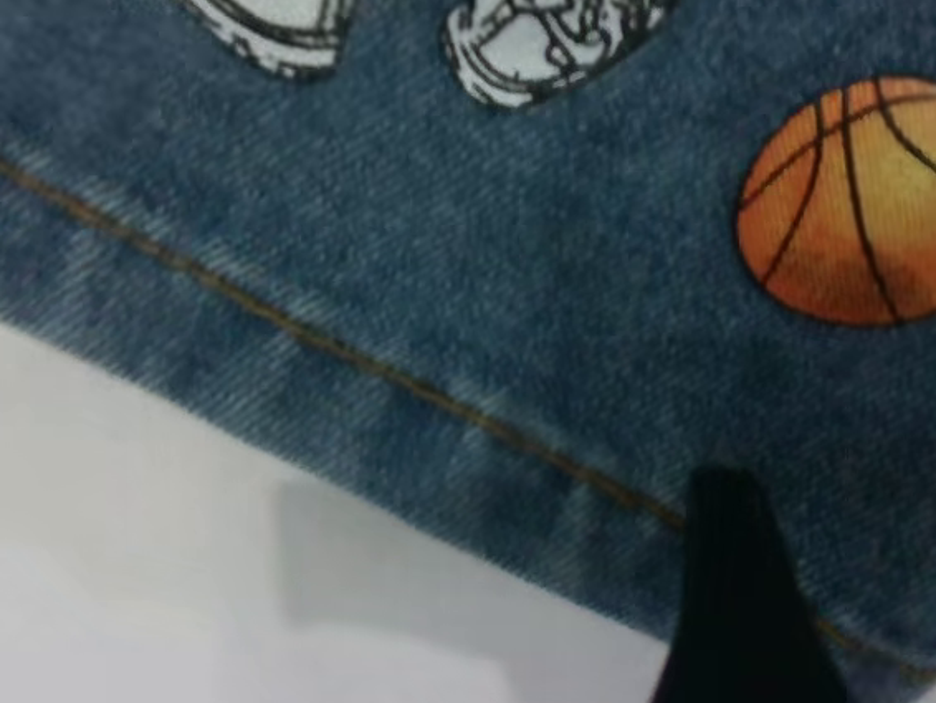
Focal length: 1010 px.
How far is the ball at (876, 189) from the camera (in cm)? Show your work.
True span ≈ 2.7 cm
Edge pixels: (876, 78), (876, 325)
Span in the image = 325 - 78 = 247 px
Depth = focal length × true span / span in the image = 1010 × 2.7 / 247 = 11.0 cm
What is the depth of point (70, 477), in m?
0.128
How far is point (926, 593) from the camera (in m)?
0.122
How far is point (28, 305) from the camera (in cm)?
11.0
